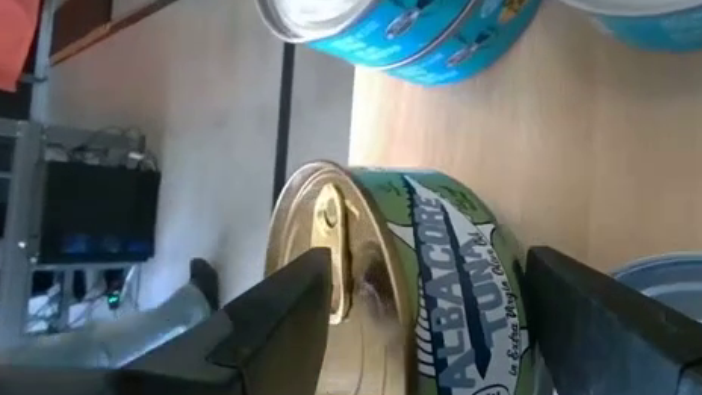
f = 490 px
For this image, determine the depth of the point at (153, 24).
105.7 in.
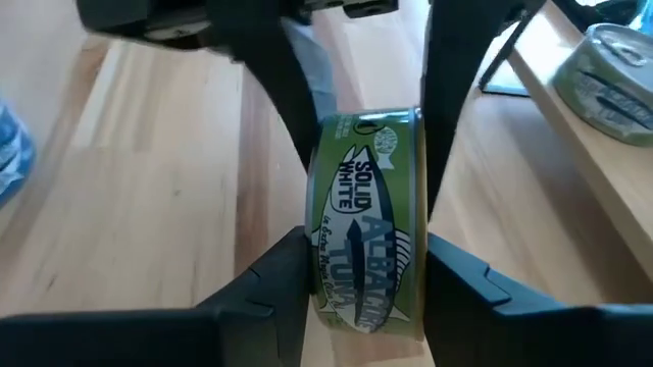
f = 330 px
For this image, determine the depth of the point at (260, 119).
8.5 in.
